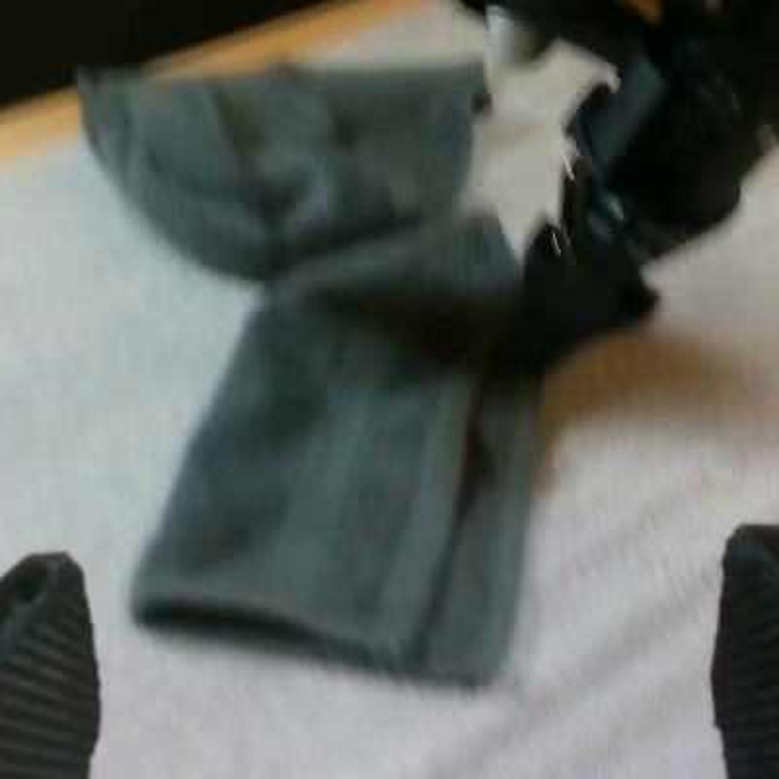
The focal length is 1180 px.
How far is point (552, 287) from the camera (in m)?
0.47
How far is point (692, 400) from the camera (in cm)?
57.6
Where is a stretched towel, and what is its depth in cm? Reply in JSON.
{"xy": [263, 170], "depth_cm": 60.6}
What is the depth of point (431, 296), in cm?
59.8
